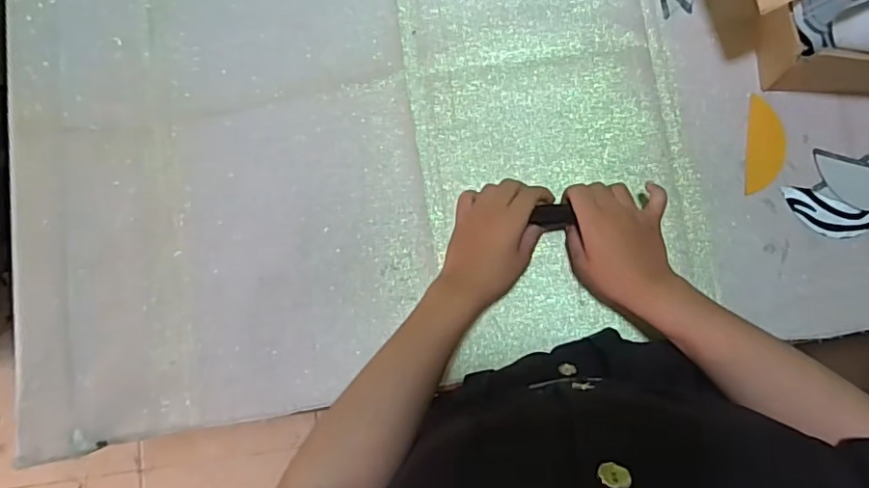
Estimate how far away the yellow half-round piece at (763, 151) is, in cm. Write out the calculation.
Edge pixels: (757, 94), (750, 195)
Physical span ≈ 10.6 cm
Span in pixels = √((757 − 750)² + (195 − 94)²) = 101 px
Focal length ≈ 560 px
Depth = focal length × physical span ÷ span in pixels = 560 × 10.6 ÷ 101 = 58.8 cm
